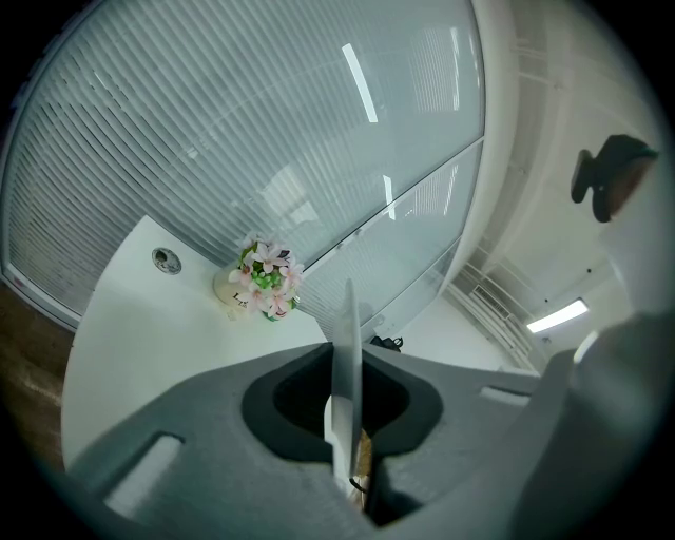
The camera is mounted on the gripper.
Q1. What's the camera depth reading for the blinds at pixel column 242, row 138? Report lengths in cm.
A1. around 27.4cm

Q2. Kindly provide the distance between the blinds at pixel column 242, row 138 and the spot at column 459, row 160. Report lengths in cm.
A2. around 109.6cm

Q3. quick check: the spot at column 325, row 203 or the spot at column 443, row 229 closer to cam?
A3. the spot at column 325, row 203

Q4. How far is the spot at column 457, row 286 from me, looking through this camera? Report lengths in cm.
A4. around 300.1cm

Q5. Distance of the spot at column 311, row 280 from camera < 100cm?
A5. yes

